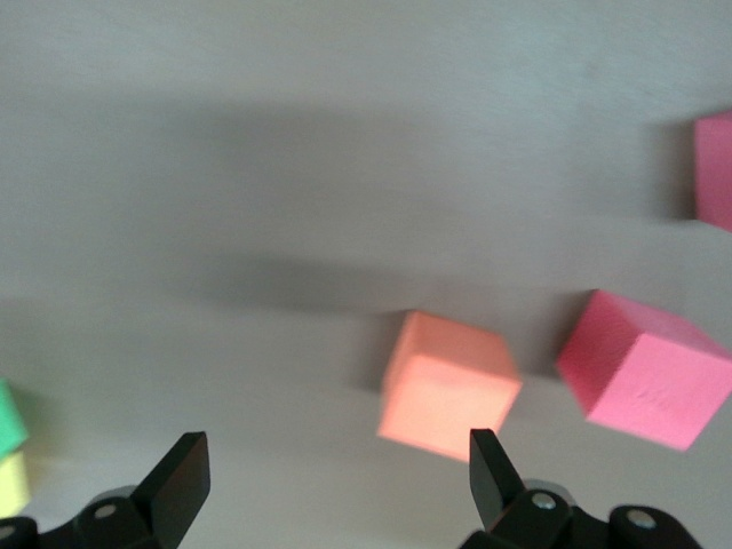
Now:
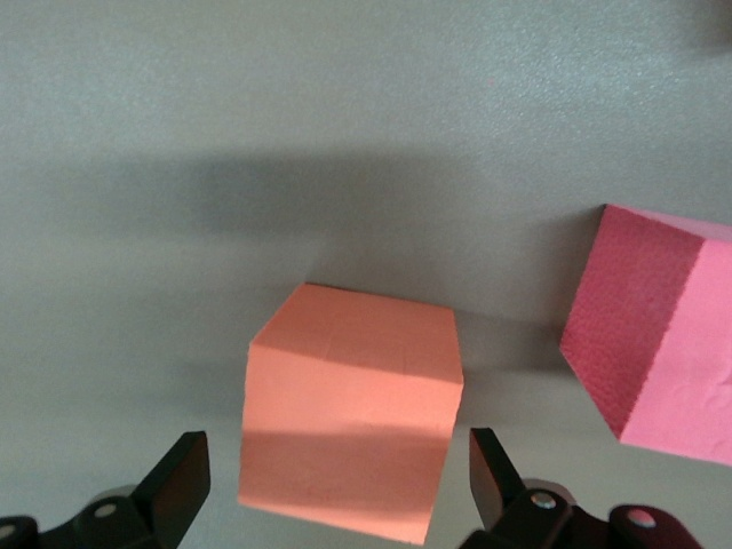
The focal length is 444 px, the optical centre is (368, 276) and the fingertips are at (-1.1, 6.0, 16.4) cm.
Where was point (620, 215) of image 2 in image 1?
[603, 297]
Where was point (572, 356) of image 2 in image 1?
[565, 370]
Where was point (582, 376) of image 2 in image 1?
[570, 383]
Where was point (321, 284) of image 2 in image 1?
[427, 313]
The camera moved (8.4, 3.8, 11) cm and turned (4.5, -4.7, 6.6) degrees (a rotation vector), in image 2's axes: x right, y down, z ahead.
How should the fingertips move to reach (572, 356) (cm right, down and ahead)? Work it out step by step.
Same point in image 1: (565, 370)
Lens distortion: small
With the camera's turn undone = (565, 370) rotated by (-4.5, 4.7, -6.6) degrees = (627, 385)
Disparity in x = 627 - 572 = 55 px
Pixels from centre = 627 - 368 = 259 px
Depth = (focal length * move right - pixels from centre * move ahead) / disparity = (444 * 8.4 - 259 * 11) / 55 = (3729.6 - 2849) / 55 = 880.6 / 55 = 16.0 cm
Right of the camera = (x - centre x) * depth / focal length = (572 - 368) * 16.0 / 444 = 7.4 cm
Down from the camera = (y - centre y) * depth / focal length = (356 - 276) * 16.0 / 444 = 2.9 cm
Offset = (right, down, depth) - fingertips = (7.4, 2.9, 16.0) - (-1.1, 6.0, 16.4) = (8.5, -3.1, -0.4) cm
Between the fingers? no
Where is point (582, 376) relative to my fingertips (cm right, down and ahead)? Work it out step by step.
Same point in image 1: (570, 383)
Lens distortion: small
With the camera's turn undone = (570, 383) rotated by (-4.5, 4.7, -6.6) degrees = (635, 398)
Disparity in x = 635 - 582 = 53 px
Pixels from centre = 635 - 368 = 267 px
Depth = (focal length * move right - pixels from centre * move ahead) / disparity = (444 * 8.4 - 267 * 11) / 53 = (3729.6 - 2937) / 53 = 792.6 / 53 = 15.0 cm
Right of the camera = (x - centre x) * depth / focal length = (582 - 368) * 15.0 / 444 = 7.2 cm
Down from the camera = (y - centre y) * depth / focal length = (376 - 276) * 15.0 / 444 = 3.4 cm
Offset = (right, down, depth) - fingertips = (7.2, 3.4, 15.0) - (-1.1, 6.0, 16.4) = (8.3, -2.6, -1.4) cm
Between the fingers? no
